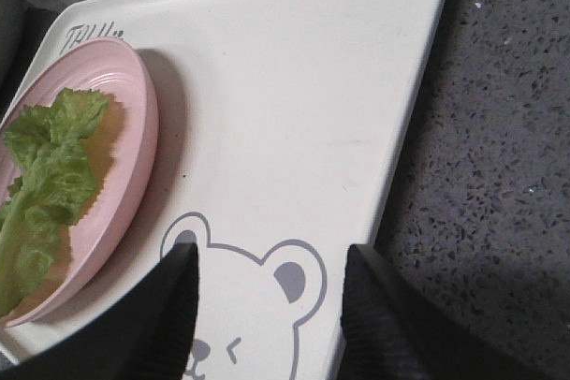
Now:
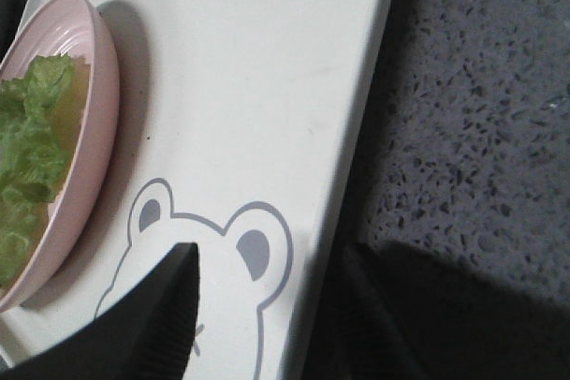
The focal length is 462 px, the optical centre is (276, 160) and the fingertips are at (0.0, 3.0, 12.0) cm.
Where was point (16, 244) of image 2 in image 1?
[38, 261]
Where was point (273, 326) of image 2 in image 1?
[309, 339]
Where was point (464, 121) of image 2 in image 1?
[468, 194]
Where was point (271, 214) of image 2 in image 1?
[308, 251]
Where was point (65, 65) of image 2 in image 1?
[100, 101]
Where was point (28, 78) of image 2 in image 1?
[56, 107]
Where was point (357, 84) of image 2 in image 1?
[390, 158]
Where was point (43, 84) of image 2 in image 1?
[72, 115]
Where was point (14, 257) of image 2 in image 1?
[36, 273]
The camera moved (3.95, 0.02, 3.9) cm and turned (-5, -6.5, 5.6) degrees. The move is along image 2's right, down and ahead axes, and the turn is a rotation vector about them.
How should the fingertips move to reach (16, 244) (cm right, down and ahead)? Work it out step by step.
Match in image 1: (38, 261)
Lens distortion: small
Corrected for the turn = (38, 261) rotated by (5, 6.5, -5.6) degrees = (112, 234)
Parallax in x = 112 − 16 = 96 px
Pixels from centre = 112 − 276 = -164 px
Depth = (focal length × move right − pixels from centre × move ahead) / parallax = (462 × 3.95 − (-164) × 3.9) / 96 = (1824.9 − (-639.6)) / 96 = 2464.5 / 96 = 25.7 cm
Right of the camera = (x − centre x) × depth / focal length = (16 − 276) × 25.7 / 462 = -14.5 cm
Down from the camera = (y − centre y) × depth / focal length = (244 − 160) × 25.7 / 462 = 4.7 cm
From the fingertips = (right, down, depth) − fingertips = (-14.5, 4.7, 25.7) − (0.0, 3.0, 12.0) = (-14.5, 1.7, 13.7) cm
Between the fingers? no
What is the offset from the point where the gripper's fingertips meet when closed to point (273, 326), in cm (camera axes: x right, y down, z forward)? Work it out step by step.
Match in image 1: (309, 339)
Lens distortion: small
Corrected for the turn = (309, 339) rotated by (5, 6.5, -5.6) degrees = (376, 290)
Parallax in x = 376 − 273 = 103 px
Pixels from centre = 376 − 276 = 100 px
Depth = (focal length × move right − pixels from centre × move ahead) / parallax = (462 × 3.95 − 100 × 3.9) / 103 = (1824.9 − 390) / 103 = 1434.9 / 103 = 13.9 cm
Right of the camera = (x − centre x) × depth / focal length = (273 − 276) × 13.9 / 462 = -0.1 cm
Down from the camera = (y − centre y) × depth / focal length = (326 − 160) × 13.9 / 462 = 5.0 cm
From the fingertips = (right, down, depth) − fingertips = (-0.1, 5.0, 13.9) − (0.0, 3.0, 12.0) = (-0.1, 2.0, 1.9) cm
Between the fingers? no
